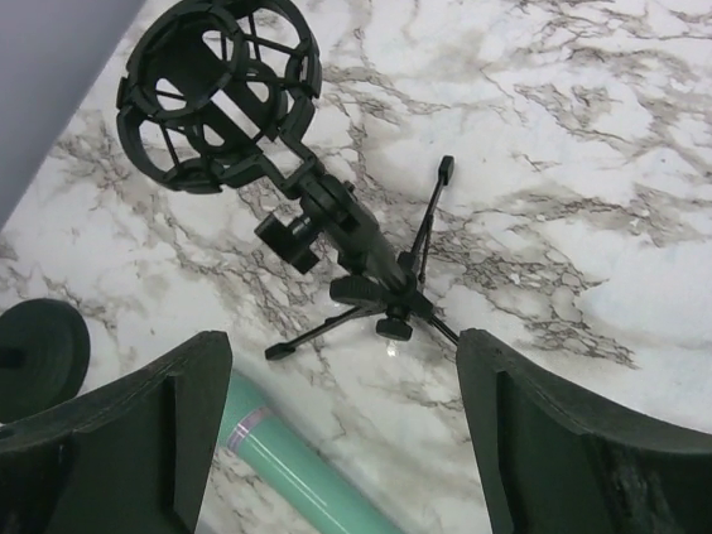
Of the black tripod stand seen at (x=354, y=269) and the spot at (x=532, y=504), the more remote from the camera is the black tripod stand seen at (x=354, y=269).
